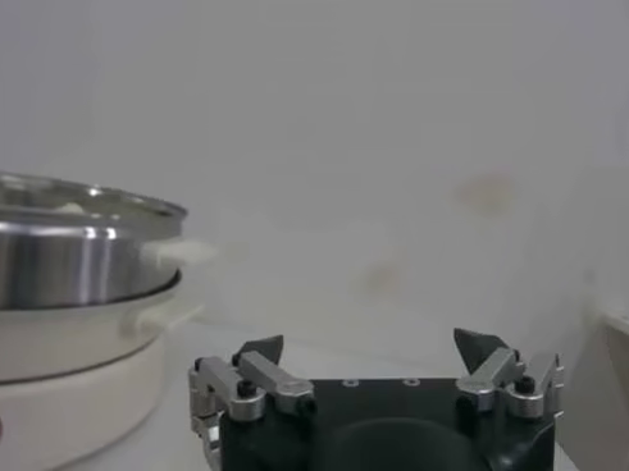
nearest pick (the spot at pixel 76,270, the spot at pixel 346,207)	The spot at pixel 76,270
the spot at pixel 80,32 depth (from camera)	30.2 inches
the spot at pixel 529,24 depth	26.2 inches
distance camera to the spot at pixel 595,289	27.0 inches
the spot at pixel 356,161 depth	28.0 inches
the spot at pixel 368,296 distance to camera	28.7 inches
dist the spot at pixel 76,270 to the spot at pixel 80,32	24.1 inches
